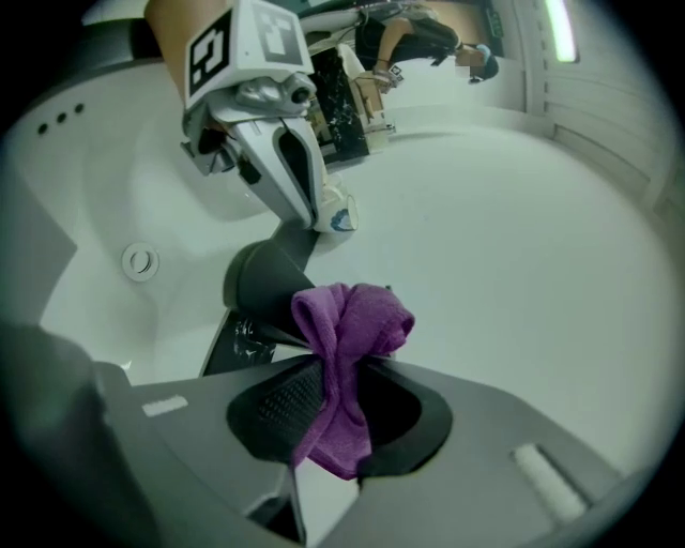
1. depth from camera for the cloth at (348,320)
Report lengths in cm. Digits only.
10
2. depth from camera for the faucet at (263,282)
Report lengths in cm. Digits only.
7
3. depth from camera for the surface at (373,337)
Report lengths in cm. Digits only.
9
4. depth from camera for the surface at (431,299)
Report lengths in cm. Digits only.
21
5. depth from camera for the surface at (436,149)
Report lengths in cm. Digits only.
59
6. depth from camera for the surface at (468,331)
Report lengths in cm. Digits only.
17
